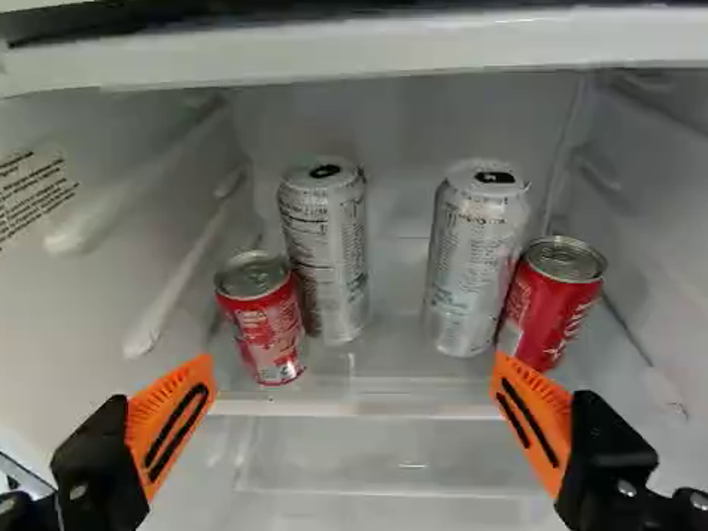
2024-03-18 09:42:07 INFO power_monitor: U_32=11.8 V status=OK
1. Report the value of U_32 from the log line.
U_32 is 11.8 V.
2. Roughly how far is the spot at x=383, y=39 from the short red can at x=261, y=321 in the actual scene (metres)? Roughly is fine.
0.19 m
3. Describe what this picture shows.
Two orange gripper fingers reach towards four drink cans, two silver and two red, standing on a shelf inside a white fridge.
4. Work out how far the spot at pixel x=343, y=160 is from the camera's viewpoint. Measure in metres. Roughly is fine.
0.28 m
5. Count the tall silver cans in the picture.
There are two tall silver cans.
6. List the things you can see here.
I can see two tall silver cans, two short red cans, a clear shelf, the white interior of a fridge, and two orange and black gripper fingers.
